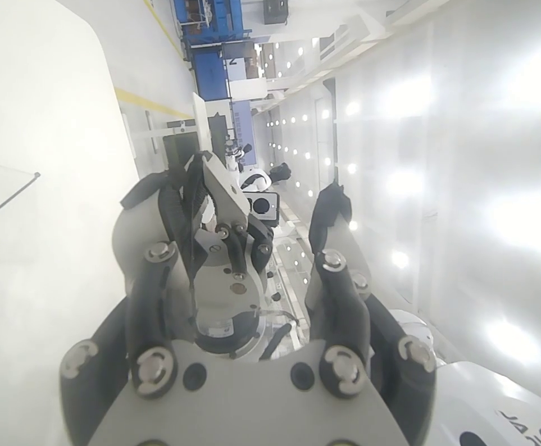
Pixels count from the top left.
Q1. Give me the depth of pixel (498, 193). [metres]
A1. 5.08

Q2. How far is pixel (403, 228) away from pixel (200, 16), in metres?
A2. 7.31

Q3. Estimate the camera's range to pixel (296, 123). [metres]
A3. 7.81

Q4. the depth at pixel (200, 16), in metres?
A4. 5.15

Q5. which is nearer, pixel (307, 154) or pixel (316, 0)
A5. pixel (316, 0)

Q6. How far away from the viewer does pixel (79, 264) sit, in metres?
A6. 0.37

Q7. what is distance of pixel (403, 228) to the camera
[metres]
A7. 7.05

